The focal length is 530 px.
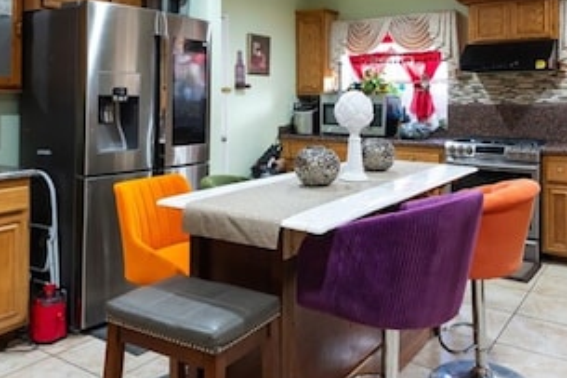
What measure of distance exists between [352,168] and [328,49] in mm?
3601

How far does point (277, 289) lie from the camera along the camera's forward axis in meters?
1.85

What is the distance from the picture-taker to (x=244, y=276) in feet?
6.43

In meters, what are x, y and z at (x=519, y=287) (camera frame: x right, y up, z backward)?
(1.67, -0.67, -3.79)

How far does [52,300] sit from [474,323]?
2.19m

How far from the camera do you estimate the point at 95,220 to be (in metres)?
3.16

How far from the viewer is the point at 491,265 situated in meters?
2.19

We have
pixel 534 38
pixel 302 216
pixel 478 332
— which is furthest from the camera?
pixel 534 38

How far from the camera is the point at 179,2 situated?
378 cm

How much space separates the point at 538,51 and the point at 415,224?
362 cm

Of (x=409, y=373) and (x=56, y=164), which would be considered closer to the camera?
(x=409, y=373)

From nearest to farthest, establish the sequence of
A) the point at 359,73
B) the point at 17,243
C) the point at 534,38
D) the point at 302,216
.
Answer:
the point at 302,216 < the point at 17,243 < the point at 534,38 < the point at 359,73

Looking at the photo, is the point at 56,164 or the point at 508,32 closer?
the point at 56,164

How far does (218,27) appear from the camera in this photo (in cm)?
390

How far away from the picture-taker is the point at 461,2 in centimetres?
476

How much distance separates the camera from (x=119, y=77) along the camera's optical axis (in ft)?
10.2

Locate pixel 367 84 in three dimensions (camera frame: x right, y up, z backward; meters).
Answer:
(0.84, 1.05, -5.20)

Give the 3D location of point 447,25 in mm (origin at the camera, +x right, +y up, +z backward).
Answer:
(1622, 1616, -4995)

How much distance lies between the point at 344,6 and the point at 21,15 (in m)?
3.54

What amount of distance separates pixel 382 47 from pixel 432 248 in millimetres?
4344

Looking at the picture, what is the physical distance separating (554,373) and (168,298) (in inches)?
78.5

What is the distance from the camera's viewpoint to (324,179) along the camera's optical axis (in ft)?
7.23

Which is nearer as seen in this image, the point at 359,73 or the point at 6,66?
the point at 6,66
